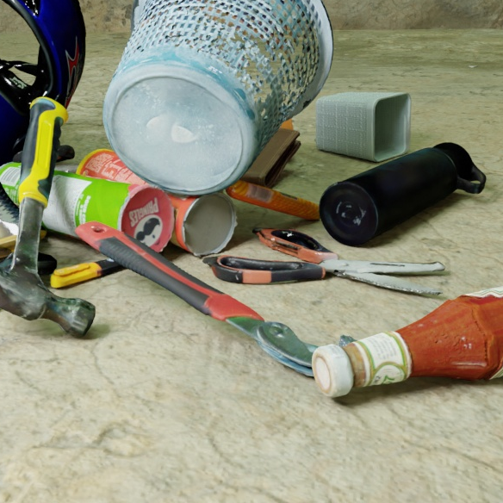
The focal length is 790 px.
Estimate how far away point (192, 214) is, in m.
0.835
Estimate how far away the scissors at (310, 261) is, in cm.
75.2
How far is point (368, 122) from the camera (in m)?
1.109
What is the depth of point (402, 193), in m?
0.842
